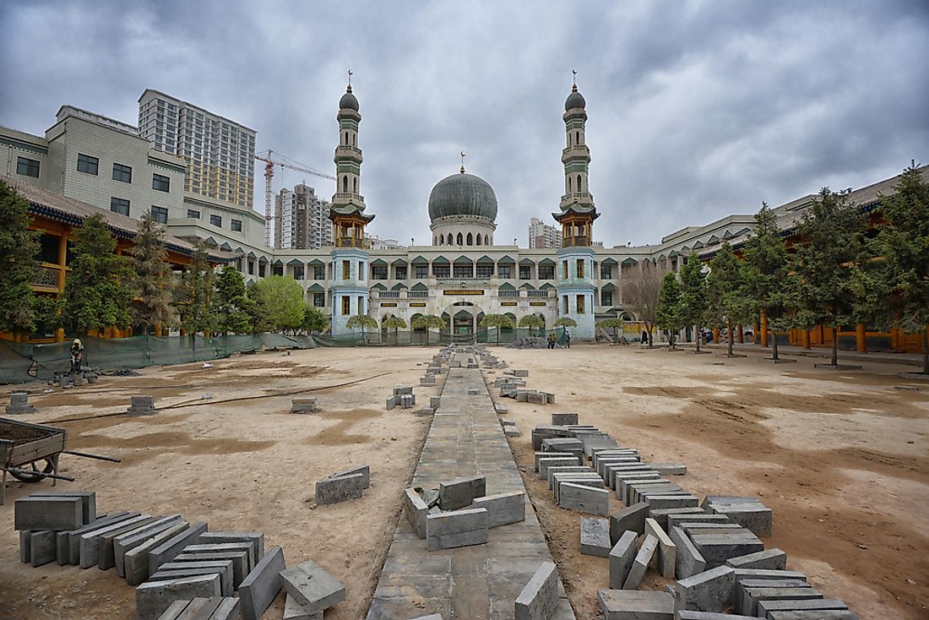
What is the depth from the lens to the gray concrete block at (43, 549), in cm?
408.6
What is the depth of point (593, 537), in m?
4.215
